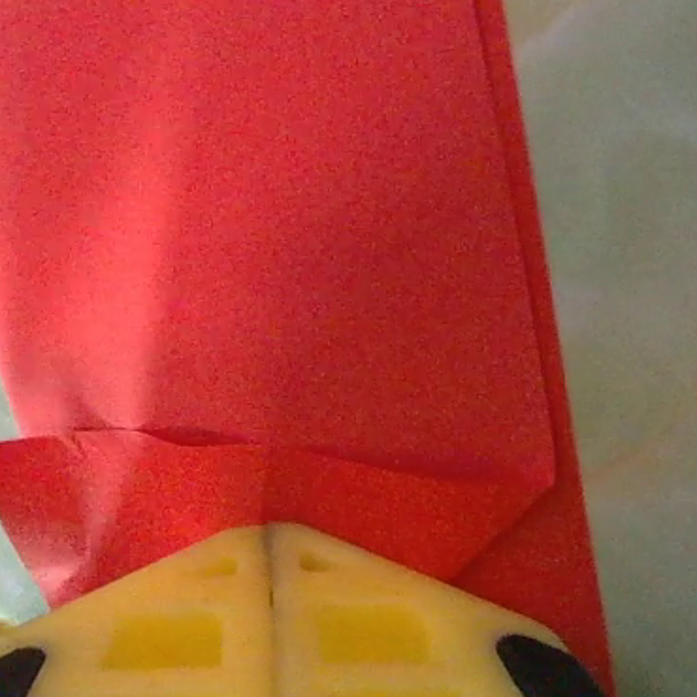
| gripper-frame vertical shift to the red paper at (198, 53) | up 6 cm |
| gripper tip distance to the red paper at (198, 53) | 6 cm |
